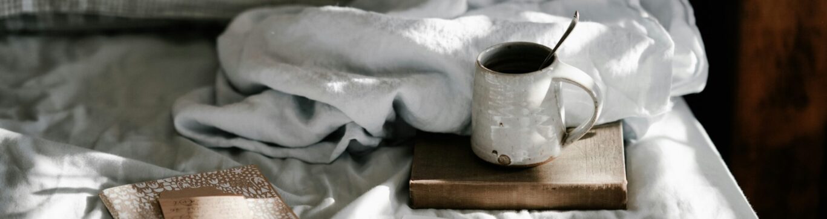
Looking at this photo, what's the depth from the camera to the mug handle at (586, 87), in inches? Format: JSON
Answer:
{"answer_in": 40.9}
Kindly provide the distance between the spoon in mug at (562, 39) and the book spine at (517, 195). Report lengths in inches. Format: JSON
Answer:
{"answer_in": 5.9}
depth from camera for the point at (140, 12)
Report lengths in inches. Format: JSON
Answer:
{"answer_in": 54.3}
